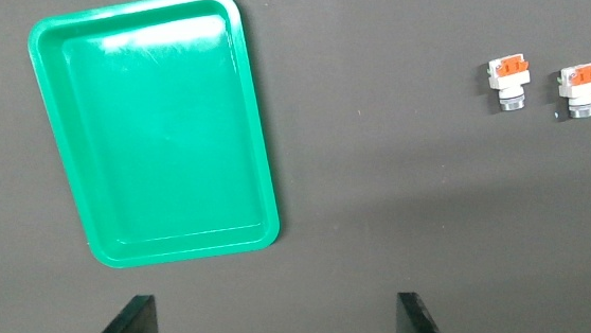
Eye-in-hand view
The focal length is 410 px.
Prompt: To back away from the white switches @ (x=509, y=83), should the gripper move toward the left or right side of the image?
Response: left

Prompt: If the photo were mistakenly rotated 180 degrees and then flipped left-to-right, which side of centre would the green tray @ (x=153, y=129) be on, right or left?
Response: left

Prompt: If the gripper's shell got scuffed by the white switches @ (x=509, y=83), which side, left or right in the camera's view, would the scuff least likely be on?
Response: left

